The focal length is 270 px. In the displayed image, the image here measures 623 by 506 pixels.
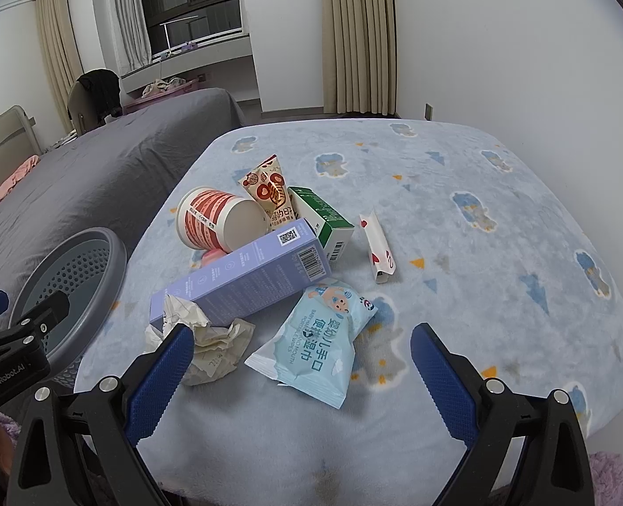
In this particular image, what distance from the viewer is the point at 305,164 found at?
43.7cm

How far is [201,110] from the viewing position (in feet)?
3.065

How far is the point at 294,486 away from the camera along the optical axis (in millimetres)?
134

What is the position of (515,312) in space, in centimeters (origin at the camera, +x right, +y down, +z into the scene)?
(20.6, 5.9, 21.1)

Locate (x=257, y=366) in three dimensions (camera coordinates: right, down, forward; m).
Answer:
(-0.039, 0.082, 0.181)

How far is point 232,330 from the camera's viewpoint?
0.207m

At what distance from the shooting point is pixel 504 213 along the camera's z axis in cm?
31.8

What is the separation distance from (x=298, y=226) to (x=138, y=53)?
323.9cm

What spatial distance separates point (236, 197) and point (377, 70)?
1919mm

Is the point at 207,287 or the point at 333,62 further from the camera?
the point at 333,62

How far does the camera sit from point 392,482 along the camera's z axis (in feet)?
0.428

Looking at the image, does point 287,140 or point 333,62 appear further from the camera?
point 333,62

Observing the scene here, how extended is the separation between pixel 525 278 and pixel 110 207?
0.807 metres

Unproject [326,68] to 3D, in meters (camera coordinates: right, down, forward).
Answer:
(0.121, -1.344, 1.640)

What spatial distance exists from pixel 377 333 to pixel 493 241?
201 millimetres

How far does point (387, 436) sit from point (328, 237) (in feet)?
0.567

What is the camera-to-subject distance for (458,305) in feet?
0.752

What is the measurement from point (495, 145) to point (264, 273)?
614 mm

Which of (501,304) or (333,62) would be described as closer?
(501,304)

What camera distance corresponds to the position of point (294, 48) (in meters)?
1.616

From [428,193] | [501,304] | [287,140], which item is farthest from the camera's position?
[287,140]

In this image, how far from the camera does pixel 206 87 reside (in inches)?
87.80

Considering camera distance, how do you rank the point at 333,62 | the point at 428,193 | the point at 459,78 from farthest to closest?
the point at 333,62 > the point at 459,78 > the point at 428,193
